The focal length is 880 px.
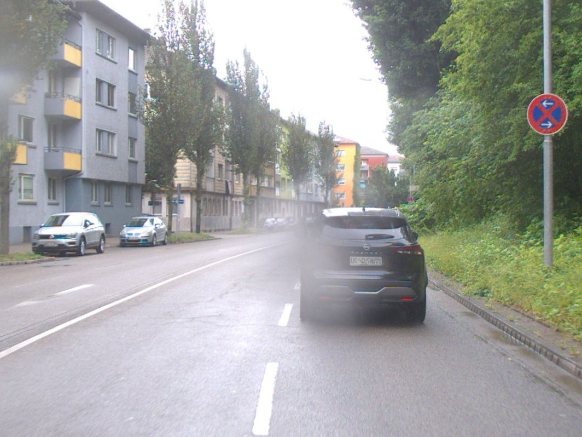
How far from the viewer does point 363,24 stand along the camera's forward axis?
4382 cm

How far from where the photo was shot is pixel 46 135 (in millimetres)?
45999

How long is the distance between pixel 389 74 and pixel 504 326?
33405 millimetres

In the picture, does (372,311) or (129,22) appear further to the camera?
(129,22)

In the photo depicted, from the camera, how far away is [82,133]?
159ft

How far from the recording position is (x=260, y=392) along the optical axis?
7.66 m

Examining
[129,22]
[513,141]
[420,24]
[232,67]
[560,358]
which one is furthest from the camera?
[232,67]

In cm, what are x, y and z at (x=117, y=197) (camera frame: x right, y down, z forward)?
(-1055, -121, 5392)

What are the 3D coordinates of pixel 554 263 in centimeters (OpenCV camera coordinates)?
(399, 65, 1329)

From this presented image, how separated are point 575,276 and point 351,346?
3.62m

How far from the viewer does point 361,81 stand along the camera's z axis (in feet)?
174

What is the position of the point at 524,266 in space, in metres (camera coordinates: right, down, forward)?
(3.88, 0.77, 14.60)

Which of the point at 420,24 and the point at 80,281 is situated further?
the point at 420,24

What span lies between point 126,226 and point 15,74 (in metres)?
16.6

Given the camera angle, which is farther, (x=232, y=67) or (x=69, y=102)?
(x=232, y=67)

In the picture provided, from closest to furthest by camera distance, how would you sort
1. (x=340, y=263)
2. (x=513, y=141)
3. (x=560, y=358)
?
(x=560, y=358)
(x=340, y=263)
(x=513, y=141)

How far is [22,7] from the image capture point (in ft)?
95.3

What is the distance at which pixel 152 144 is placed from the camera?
5162cm

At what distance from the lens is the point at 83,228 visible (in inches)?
1325

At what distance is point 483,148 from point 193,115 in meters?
32.5

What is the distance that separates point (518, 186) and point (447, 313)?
8317 millimetres

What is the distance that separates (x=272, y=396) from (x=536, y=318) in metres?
5.68

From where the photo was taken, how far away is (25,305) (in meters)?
14.8
